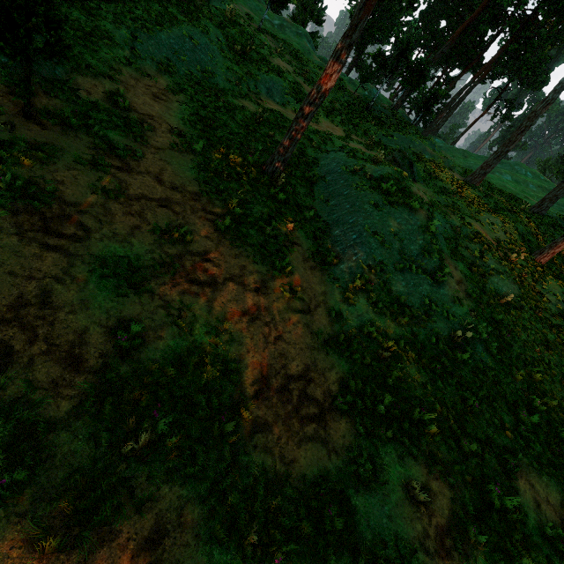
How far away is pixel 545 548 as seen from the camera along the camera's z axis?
648 cm

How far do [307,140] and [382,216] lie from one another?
7.51 m

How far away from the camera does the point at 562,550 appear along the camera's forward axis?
6523 mm

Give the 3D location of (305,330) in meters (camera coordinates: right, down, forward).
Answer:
(0.67, 1.38, 8.12)

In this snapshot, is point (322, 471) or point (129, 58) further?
point (129, 58)

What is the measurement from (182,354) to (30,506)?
9.38 ft

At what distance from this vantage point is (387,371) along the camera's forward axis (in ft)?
26.9

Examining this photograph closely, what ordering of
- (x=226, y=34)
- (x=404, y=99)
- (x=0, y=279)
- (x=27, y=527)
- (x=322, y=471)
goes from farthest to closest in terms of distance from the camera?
(x=404, y=99), (x=226, y=34), (x=322, y=471), (x=0, y=279), (x=27, y=527)

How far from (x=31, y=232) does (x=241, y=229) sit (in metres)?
5.29

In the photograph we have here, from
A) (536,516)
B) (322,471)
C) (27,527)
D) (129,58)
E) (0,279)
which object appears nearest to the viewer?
(27,527)

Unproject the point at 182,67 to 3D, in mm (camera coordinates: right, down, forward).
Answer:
(-5054, -10938, 14375)

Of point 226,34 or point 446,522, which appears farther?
point 226,34

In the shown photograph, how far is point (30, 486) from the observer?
3629 mm

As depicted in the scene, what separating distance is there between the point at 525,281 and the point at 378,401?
13207 millimetres

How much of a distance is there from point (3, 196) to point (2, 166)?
97 cm

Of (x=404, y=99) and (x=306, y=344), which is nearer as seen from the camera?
(x=306, y=344)

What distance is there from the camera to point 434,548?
5.46 meters

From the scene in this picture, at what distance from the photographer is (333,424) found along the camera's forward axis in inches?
263

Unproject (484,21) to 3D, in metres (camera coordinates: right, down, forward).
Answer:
(23.22, -29.90, 32.38)

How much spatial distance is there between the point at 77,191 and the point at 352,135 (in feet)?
71.7

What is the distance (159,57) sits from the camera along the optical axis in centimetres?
1352

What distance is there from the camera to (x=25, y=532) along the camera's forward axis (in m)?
3.38

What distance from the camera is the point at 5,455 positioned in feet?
11.8
